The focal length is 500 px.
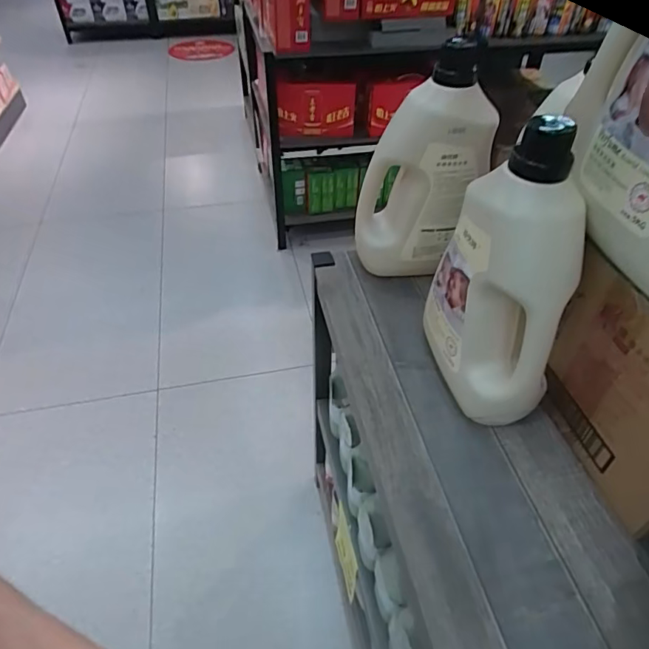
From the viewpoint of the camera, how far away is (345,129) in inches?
74.78

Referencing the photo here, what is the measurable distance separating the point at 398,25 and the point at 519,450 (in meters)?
1.492

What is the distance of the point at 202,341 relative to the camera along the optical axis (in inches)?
73.28

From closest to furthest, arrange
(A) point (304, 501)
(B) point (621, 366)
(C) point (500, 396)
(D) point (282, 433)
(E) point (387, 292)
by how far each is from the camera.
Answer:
(B) point (621, 366), (C) point (500, 396), (E) point (387, 292), (A) point (304, 501), (D) point (282, 433)

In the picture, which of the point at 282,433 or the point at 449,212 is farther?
the point at 282,433

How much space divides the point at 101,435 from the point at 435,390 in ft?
4.171

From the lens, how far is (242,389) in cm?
172.8

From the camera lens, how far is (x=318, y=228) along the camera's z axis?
220.1cm

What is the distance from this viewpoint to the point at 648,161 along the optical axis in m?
0.437

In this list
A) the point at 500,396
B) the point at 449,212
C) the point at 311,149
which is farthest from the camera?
the point at 311,149

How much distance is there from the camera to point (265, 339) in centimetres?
186.6

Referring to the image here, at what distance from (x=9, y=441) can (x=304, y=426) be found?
92.9 cm

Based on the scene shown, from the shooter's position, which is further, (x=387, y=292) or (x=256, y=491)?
(x=256, y=491)

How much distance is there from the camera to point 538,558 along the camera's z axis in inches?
21.30

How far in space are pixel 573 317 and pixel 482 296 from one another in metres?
0.117

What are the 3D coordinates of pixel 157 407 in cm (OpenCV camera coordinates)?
(-55.6, 27.8, 165.3)

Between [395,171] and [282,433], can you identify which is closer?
[395,171]

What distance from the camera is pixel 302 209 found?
2173mm

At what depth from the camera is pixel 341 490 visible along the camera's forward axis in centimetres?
102.1

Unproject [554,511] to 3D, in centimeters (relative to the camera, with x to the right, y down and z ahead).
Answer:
(26.9, 21.9, 57.9)

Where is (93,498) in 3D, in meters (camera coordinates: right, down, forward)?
(-0.689, 0.520, 1.478)

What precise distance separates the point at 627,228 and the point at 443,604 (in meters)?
0.415

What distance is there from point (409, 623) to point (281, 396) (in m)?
1.055
